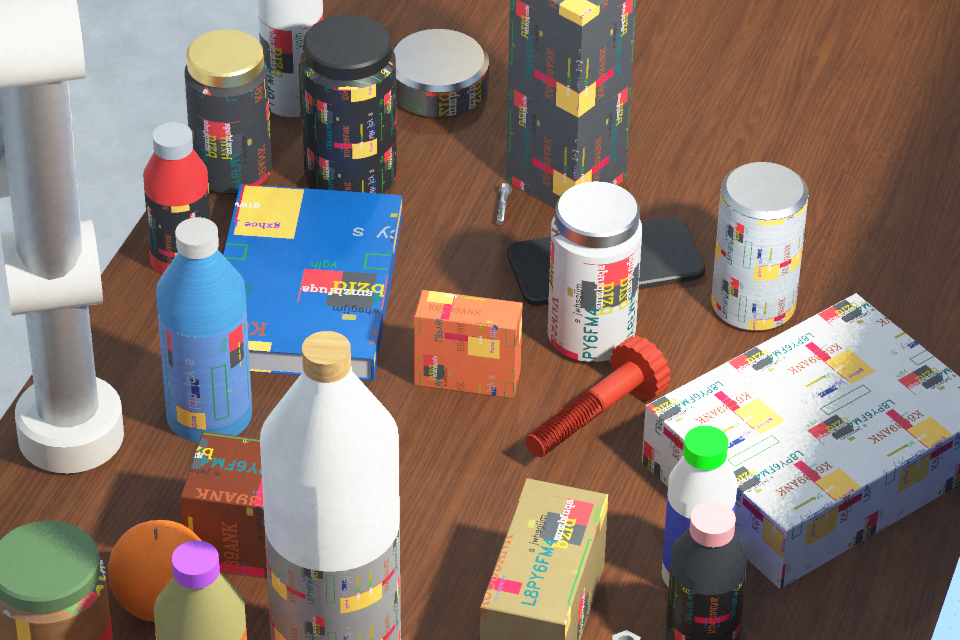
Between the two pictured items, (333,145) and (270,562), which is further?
(333,145)

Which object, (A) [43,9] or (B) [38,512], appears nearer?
(A) [43,9]

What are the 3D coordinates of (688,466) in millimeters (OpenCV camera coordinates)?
(142, 100, 2054)

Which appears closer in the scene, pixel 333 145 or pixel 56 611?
pixel 56 611

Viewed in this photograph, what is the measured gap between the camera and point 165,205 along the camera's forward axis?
2.312 metres

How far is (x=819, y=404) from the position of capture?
85.81 inches

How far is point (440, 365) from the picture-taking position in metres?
2.258

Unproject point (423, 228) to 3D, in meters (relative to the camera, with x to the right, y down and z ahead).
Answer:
(-0.045, -0.073, 2.410)

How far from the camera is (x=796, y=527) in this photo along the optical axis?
2093 mm

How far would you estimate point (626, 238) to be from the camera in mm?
2219

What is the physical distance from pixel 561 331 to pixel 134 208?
1.469 metres

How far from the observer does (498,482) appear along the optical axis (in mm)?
2203

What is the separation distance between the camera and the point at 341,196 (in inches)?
94.58

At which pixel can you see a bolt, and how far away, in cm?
(628, 376), 224.0 cm

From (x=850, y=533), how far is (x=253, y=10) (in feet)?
6.487

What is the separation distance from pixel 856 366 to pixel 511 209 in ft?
1.166

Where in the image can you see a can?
[440,73]

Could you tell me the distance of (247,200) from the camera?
239.7cm

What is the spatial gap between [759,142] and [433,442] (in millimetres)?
443
